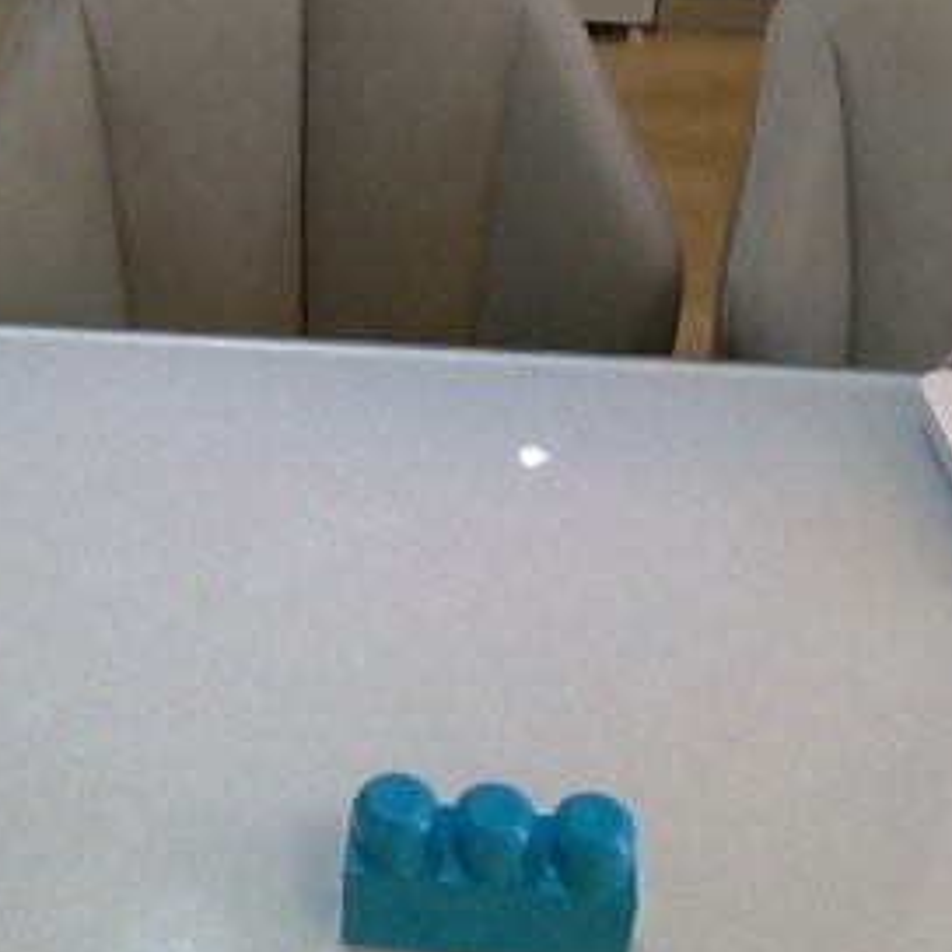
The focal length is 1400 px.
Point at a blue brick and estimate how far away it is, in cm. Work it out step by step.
Location: (474, 880)
Edges: (348, 856), (634, 886)
Apparent size = √((634 - 348)² + (886 - 856)²) = 288 px
Physical size ≈ 9.2 cm
Depth = focal length · physical size / apparent size = 1400 · 9.2 / 288 = 44.7 cm
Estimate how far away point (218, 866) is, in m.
0.50
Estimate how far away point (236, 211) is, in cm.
94.2
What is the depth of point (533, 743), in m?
0.56
